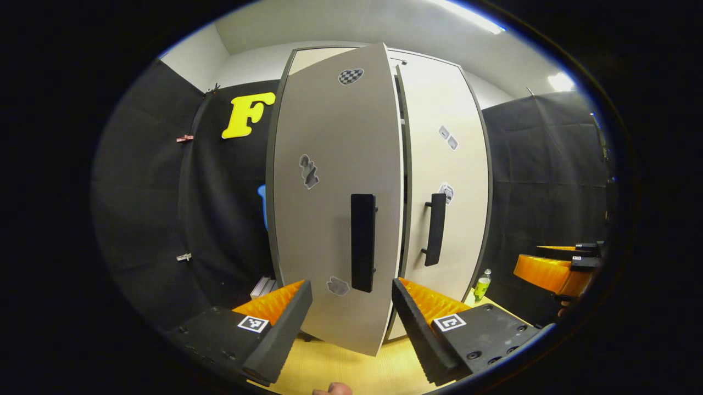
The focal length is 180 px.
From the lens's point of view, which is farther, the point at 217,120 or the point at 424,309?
the point at 217,120

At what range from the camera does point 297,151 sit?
0.310m

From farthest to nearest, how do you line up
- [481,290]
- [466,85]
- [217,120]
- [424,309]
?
[217,120], [481,290], [466,85], [424,309]

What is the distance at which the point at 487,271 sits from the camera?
0.508 meters

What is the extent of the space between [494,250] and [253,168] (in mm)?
1440

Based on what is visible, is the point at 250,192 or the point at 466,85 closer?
the point at 466,85

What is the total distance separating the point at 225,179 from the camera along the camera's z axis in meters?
0.744

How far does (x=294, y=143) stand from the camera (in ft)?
1.033

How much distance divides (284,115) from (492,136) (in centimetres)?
110.2

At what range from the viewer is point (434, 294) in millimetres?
101

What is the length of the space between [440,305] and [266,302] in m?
0.116

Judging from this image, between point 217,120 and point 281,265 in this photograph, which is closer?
point 281,265

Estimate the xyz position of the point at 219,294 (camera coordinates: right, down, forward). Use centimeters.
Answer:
(-81.5, 66.9, 70.8)

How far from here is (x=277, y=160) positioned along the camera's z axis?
0.340m

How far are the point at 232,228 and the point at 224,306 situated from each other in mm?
640

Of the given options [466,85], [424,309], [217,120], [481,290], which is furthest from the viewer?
[217,120]

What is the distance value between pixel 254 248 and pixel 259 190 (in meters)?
0.358

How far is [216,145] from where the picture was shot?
0.701 m

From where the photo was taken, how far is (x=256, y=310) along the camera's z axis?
0.257 feet

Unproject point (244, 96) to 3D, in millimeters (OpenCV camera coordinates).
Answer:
(-623, -690, 712)

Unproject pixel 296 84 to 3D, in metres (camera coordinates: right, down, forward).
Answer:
(-0.127, -0.306, 0.312)

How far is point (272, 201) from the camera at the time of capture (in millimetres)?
351

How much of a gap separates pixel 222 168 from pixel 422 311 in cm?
100.5
